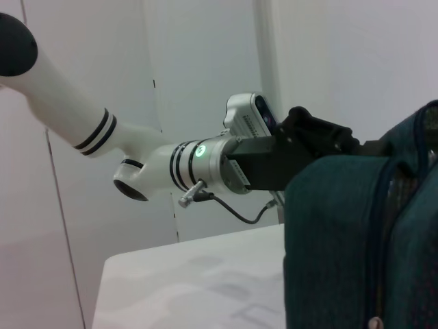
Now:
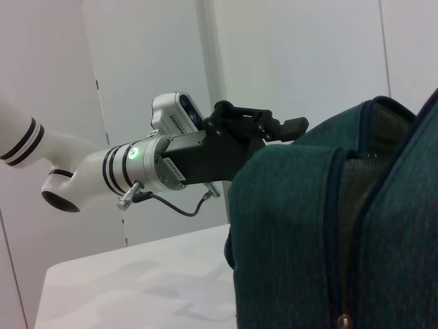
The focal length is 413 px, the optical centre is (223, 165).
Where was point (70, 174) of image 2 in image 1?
[141, 165]
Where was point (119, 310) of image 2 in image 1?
[181, 305]
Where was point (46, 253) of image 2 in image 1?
[104, 243]
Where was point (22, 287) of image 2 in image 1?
[80, 275]
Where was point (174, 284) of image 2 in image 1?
[235, 282]
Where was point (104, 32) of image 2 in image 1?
[167, 30]
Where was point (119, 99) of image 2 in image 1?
[179, 96]
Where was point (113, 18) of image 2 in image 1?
[177, 16]
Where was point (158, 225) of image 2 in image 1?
[211, 222]
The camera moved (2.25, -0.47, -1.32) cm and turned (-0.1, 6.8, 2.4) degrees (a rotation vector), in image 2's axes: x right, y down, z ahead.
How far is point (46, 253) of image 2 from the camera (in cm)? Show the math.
Same point in image 1: (104, 243)
Lens distortion: small
Corrected for the turn = (104, 243) rotated by (0.1, -6.8, -2.4) degrees = (52, 252)
Parallax in x = 52 - 46 = 6 px, too small to triangulate
Depth ≈ 153.0 cm
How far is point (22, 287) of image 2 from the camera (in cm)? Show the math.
Same point in image 1: (80, 275)
Lens distortion: small
Corrected for the turn = (80, 275) rotated by (0.1, -6.8, -2.4) degrees = (28, 287)
Parallax in x = 28 - 22 = 6 px, too small to triangulate
Depth ≈ 152.5 cm
